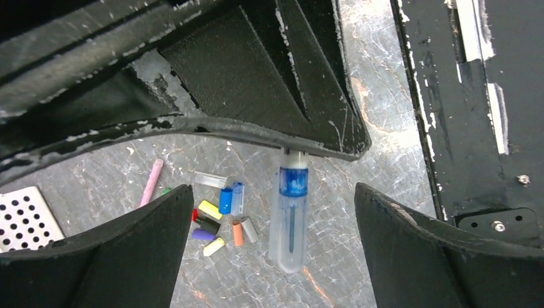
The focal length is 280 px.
Where does the blue cap seen at <225, 197> sit, left or right, with respect to the gripper?
left
From the camera, how far is the blue cap seen at <225, 197>? Answer in centimeters. Digits only.
34.4
Could you estimate how far the pink pen is from the fingertips of the gripper? Answer in centimeters. Digits only.
26.6
